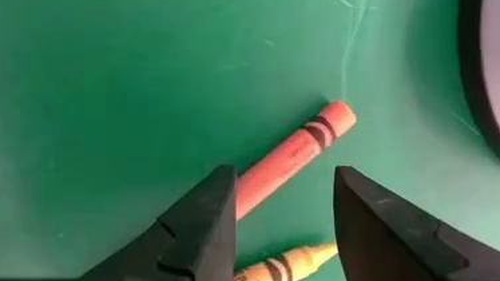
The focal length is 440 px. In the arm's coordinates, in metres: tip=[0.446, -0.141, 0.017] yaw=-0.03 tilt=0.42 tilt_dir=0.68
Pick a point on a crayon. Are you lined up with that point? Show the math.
Crayon: pixel (265, 177)
Spot straight below the gripper: (277, 179)
Error right in the image: about -0.003 m
Error up in the image: about 0.001 m
Image right, in the arm's axes = (cos(yaw), sin(yaw)) = (cos(-0.03), sin(-0.03)) = (1.000, -0.030)
Image up, in the arm's axes = (-sin(yaw), cos(yaw)) = (0.030, 1.000)
Move = error right * image right + error up * image up = -0.003 * (1.000, -0.030) + 0.001 * (0.030, 1.000) = (-0.003, 0.001) m
New position = tip + move = (0.446, -0.141) + (-0.003, 0.001) = (0.443, -0.140) m
Distance to move = sqrt((-0.003)^2 + 0.001^2) = 0.003 m
Lined up (within 0.02 m)? 0.003 < 0.02, so yes
